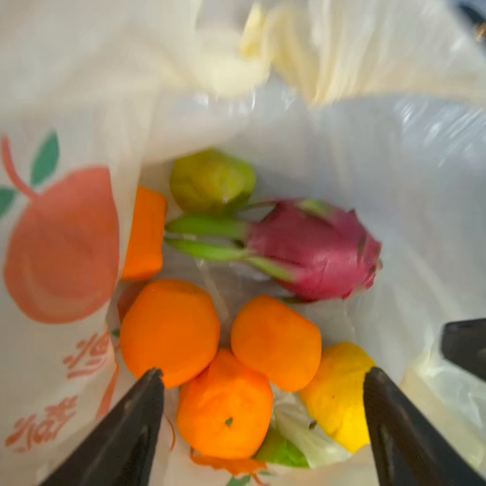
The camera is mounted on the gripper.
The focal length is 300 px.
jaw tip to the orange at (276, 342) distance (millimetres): 147
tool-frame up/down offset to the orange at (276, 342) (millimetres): 101 down
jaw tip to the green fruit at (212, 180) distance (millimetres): 168
